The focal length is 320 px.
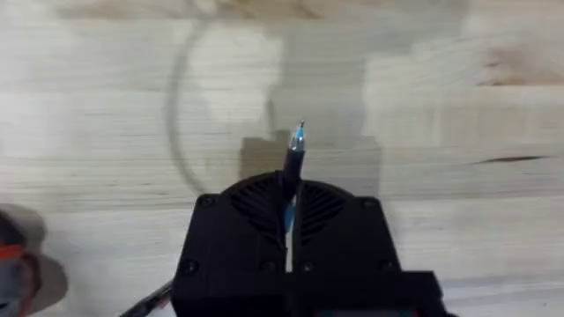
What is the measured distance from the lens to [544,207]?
0.909ft

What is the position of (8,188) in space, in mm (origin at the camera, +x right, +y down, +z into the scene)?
(-203, 26, 235)

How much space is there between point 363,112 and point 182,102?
0.428 feet

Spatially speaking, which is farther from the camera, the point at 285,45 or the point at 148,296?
the point at 148,296

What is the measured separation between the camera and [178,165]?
0.240 m

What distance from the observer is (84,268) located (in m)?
0.260

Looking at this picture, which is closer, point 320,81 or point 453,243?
point 320,81

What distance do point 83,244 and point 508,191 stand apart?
34.9 cm

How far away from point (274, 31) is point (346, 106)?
0.073m

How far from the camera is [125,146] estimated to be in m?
0.233

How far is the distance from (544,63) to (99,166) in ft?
1.103

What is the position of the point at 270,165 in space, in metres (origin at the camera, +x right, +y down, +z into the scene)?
(-0.012, 0.009, 0.246)

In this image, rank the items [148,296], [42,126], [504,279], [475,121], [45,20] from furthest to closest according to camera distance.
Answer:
[504,279] > [148,296] > [475,121] > [42,126] > [45,20]

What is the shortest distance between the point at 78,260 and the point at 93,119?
0.119 meters

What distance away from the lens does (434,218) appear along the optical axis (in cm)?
27.2

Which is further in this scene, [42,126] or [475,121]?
[475,121]

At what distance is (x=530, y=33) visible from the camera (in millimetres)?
230

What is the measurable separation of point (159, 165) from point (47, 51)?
10.1 cm

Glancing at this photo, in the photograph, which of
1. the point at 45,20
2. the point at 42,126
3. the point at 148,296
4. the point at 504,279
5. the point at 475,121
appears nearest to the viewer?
the point at 45,20

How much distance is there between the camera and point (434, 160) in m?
0.255

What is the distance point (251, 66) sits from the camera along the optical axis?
22.2 cm

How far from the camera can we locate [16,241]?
0.239 metres

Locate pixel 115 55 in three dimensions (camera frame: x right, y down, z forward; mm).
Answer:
(-112, -65, 213)
